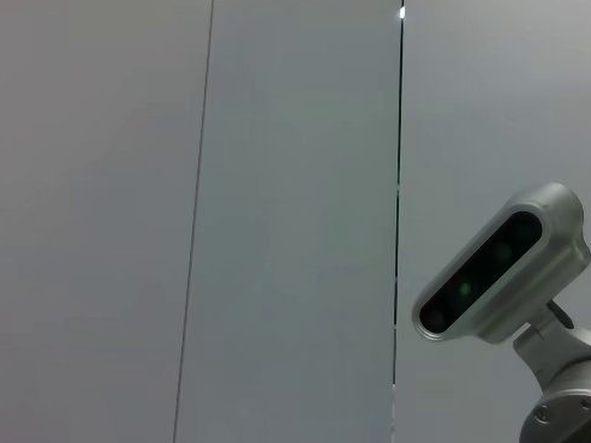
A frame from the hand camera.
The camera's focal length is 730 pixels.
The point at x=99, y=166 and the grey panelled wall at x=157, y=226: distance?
7.4 cm
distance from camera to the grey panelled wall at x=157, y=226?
61.5 cm
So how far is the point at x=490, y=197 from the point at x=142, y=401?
48.1 cm
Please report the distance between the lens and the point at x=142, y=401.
58.9 cm
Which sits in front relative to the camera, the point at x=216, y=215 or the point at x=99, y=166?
the point at x=99, y=166
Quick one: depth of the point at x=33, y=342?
51.5 cm
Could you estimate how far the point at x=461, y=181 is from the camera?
88.5 cm
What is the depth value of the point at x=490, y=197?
86.6 cm
